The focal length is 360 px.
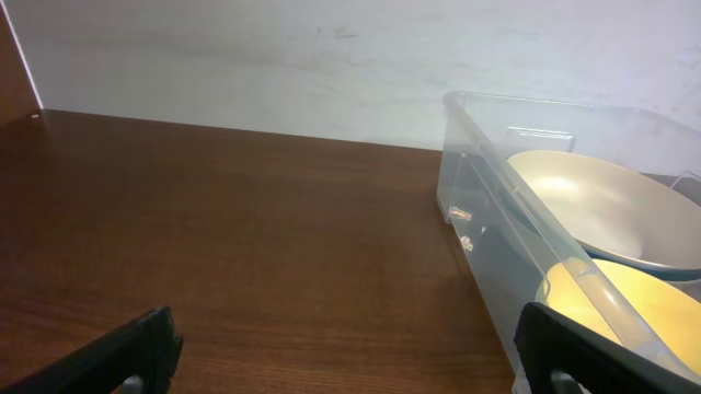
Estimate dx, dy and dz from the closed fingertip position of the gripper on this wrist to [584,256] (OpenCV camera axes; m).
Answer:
(0.118, -0.004, 0.082)

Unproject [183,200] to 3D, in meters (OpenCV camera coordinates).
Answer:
(-0.200, 0.003, 0.423)

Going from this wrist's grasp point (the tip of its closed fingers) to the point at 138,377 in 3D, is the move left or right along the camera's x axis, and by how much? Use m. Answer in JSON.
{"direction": "left", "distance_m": 0.047}

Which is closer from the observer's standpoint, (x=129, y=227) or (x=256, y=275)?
(x=256, y=275)

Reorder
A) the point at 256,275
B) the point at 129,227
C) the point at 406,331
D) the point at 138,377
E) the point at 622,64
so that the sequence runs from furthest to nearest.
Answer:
the point at 622,64 > the point at 129,227 > the point at 256,275 > the point at 406,331 > the point at 138,377

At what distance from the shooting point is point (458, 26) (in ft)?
1.713

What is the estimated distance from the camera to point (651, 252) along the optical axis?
14.66 inches

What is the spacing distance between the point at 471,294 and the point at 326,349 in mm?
151

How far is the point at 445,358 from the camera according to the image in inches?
11.01

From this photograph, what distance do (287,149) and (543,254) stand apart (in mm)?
432

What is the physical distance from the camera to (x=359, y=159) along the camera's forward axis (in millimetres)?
565

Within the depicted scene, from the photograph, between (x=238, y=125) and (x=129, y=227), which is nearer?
(x=129, y=227)

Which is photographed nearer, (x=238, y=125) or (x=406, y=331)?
(x=406, y=331)

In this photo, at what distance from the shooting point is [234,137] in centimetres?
59.2

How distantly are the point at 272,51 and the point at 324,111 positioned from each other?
122mm

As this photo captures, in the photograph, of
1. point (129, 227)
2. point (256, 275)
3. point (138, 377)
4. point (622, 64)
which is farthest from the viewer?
point (622, 64)

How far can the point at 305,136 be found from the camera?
2.040ft

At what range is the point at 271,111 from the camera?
0.602 m

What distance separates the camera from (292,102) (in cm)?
59.3

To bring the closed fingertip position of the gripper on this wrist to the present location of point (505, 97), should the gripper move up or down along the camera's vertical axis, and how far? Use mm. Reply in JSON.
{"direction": "up", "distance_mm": 158}

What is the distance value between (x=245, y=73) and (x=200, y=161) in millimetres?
166

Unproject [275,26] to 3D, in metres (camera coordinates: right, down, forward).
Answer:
(-0.115, -0.258, 0.533)

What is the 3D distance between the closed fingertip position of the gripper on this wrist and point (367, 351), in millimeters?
202

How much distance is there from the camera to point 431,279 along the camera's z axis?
352 mm

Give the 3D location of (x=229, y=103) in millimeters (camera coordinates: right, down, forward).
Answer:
(-206, -160, 598)

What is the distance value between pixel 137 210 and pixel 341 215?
23.2cm

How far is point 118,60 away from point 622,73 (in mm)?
797
